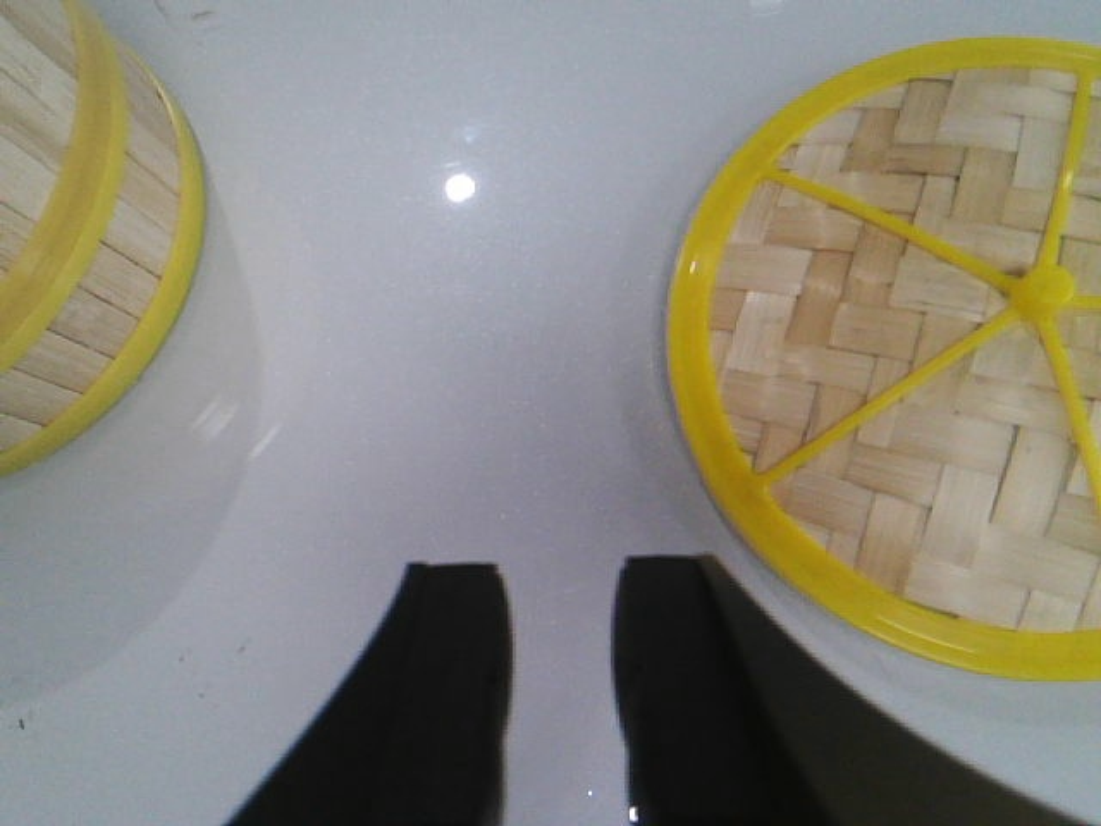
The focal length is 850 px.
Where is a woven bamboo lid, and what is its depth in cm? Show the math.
Position in the image: (885, 302)
Endpoints: (885, 59), (885, 637)
Size in pixels = 637 − 59 = 578 px
True size ≈ 20.4 cm
Distance = focal length × true size / size in pixels = 850 × 20.4 / 578 = 30.0 cm
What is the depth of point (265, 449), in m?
0.326
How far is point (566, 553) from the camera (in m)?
0.300
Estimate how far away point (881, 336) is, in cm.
27.4
